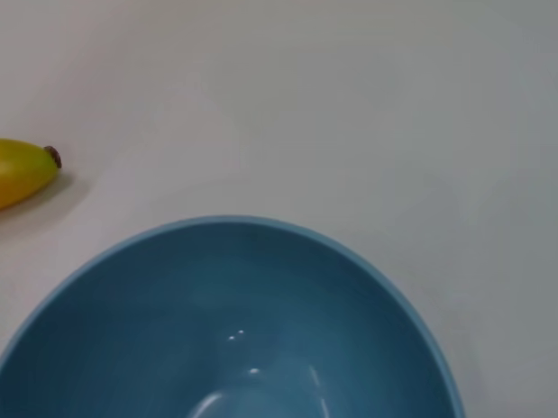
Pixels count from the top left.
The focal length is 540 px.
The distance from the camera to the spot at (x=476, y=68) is 11.8 in.
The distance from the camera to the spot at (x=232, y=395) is 9.8 in.
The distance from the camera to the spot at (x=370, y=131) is 11.2 in.
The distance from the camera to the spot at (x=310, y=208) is 10.5 in.
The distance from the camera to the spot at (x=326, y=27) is 12.6 in.
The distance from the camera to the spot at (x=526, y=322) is 9.5 in.
